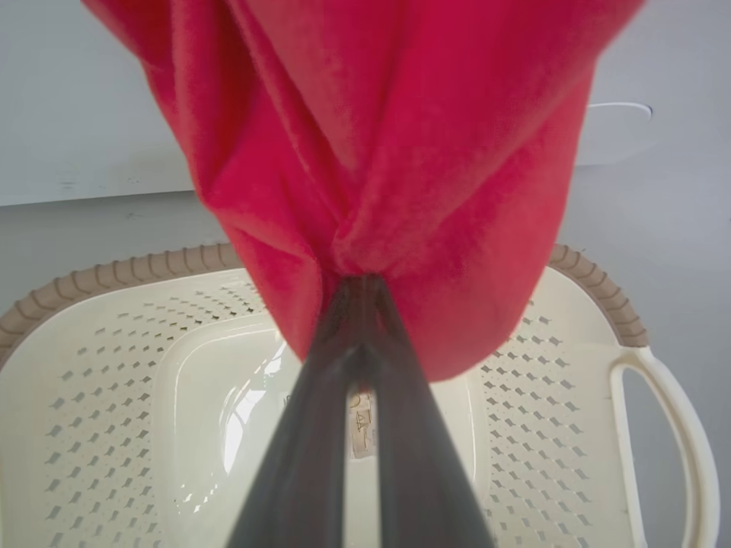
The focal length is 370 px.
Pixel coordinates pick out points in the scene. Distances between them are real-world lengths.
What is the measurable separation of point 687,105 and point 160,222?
0.363 meters

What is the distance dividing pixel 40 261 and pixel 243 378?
7.25 inches

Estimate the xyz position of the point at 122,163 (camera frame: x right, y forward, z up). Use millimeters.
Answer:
(-141, 216, 64)

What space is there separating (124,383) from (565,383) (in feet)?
0.891

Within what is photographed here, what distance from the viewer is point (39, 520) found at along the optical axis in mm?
177

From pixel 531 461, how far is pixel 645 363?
0.117m

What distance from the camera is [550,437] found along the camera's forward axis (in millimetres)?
231

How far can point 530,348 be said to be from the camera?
233 mm

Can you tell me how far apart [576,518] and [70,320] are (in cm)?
28.2

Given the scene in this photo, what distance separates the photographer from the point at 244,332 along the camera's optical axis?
0.977ft

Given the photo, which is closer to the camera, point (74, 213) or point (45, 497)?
point (45, 497)

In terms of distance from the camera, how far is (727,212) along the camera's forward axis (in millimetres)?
375

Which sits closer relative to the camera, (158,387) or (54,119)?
(54,119)

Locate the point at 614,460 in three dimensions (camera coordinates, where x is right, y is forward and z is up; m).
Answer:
(0.127, 0.187, -0.096)

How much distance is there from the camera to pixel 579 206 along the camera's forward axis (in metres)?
0.352

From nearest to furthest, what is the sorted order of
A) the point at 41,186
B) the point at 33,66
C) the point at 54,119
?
1. the point at 33,66
2. the point at 54,119
3. the point at 41,186

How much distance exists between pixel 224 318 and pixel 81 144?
145 millimetres

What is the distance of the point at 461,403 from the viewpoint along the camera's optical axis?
1.013 feet

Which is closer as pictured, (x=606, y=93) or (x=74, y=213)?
(x=606, y=93)

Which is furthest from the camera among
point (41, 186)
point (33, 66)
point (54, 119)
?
point (41, 186)

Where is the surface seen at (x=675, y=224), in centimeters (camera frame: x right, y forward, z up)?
(31.4, 36.5, 5.0)

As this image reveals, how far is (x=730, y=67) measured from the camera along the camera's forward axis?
157 millimetres

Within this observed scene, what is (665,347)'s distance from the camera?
0.350 meters
